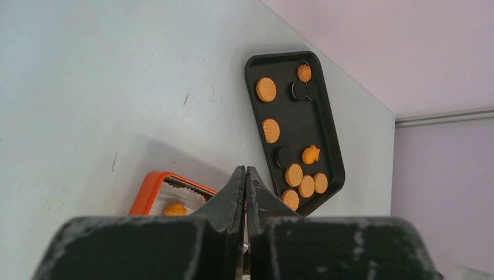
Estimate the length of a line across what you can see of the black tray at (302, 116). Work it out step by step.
Real size: about 34.4 cm
Edges: (278, 53), (316, 207)
Apparent size = sqrt((316 - 278)^2 + (207 - 53)^2) = 159 px
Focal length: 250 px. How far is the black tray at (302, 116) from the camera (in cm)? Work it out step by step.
Depth = focal length * real size / apparent size = 250 * 34.4 / 159 = 54.1 cm
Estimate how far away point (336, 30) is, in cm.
56.3
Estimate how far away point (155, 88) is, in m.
0.371
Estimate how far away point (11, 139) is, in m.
0.269
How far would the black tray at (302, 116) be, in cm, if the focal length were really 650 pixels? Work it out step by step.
Depth = focal length * real size / apparent size = 650 * 34.4 / 159 = 140.6 cm
